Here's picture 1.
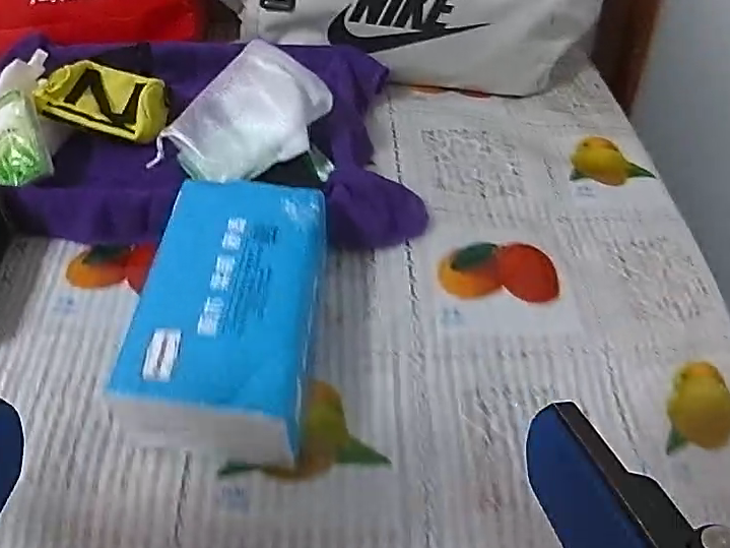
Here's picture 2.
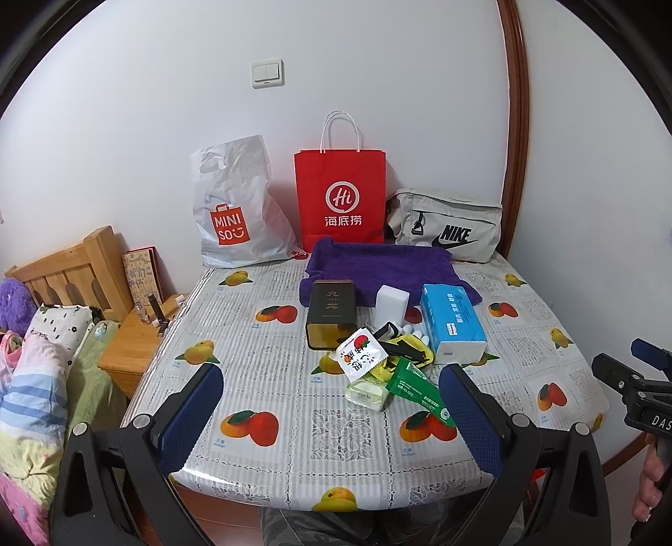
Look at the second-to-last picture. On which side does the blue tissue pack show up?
Left.
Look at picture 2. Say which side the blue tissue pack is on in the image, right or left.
Right.
